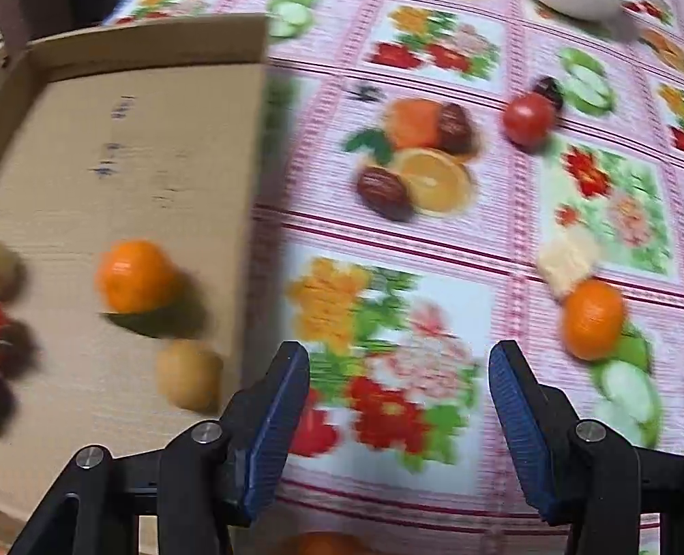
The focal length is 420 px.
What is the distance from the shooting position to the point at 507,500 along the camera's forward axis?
14.6 cm

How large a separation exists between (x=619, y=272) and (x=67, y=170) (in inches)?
12.76

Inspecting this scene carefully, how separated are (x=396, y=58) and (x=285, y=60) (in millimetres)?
78

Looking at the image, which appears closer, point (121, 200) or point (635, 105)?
point (121, 200)

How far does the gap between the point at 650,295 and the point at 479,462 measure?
134mm

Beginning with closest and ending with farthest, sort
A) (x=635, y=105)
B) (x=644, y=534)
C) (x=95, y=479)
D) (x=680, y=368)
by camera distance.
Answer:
(x=95, y=479)
(x=644, y=534)
(x=680, y=368)
(x=635, y=105)

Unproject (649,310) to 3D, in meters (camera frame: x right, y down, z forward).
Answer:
(0.163, 0.022, 0.182)

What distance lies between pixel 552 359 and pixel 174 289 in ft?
0.553

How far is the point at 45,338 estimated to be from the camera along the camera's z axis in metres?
0.165

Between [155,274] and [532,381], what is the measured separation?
137mm

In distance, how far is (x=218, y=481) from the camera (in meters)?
0.071

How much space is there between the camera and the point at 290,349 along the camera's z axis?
11.4cm

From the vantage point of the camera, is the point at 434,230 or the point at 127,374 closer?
the point at 127,374

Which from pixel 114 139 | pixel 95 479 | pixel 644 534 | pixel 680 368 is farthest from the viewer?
pixel 114 139

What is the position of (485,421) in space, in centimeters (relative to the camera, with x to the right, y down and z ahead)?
(5.8, 6.2, 16.2)

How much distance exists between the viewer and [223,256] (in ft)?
0.624

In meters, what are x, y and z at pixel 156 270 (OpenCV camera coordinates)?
(-0.074, -0.002, 0.157)

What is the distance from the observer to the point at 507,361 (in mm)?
101

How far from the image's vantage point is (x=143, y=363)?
0.165 m

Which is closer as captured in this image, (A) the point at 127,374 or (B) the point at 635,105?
(A) the point at 127,374

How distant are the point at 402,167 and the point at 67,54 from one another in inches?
10.32

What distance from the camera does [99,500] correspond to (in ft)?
0.200

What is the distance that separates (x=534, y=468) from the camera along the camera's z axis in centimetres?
7.1
